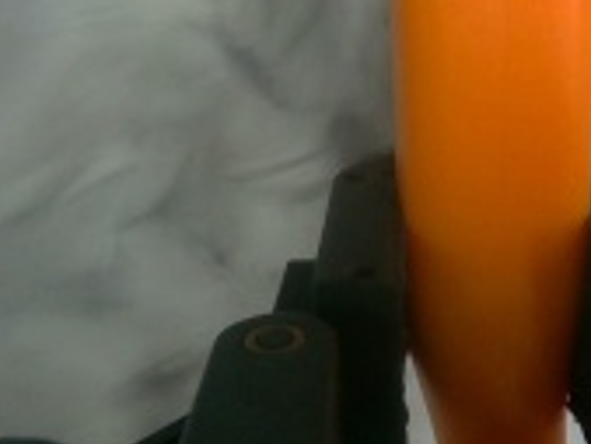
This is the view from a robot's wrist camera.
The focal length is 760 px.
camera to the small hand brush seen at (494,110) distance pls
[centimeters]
7.8 centimeters.
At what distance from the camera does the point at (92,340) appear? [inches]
6.1 inches.
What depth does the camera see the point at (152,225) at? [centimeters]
15.0 centimeters.
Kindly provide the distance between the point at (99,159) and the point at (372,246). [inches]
3.1 inches.
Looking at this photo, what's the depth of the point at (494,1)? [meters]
0.075 meters.
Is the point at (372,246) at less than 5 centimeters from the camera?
No.
